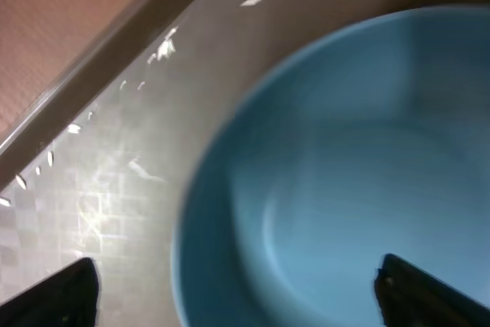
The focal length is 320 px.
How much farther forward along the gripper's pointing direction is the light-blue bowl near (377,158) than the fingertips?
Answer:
Approximately 0.086 m.
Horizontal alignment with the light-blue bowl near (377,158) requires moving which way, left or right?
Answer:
Right.
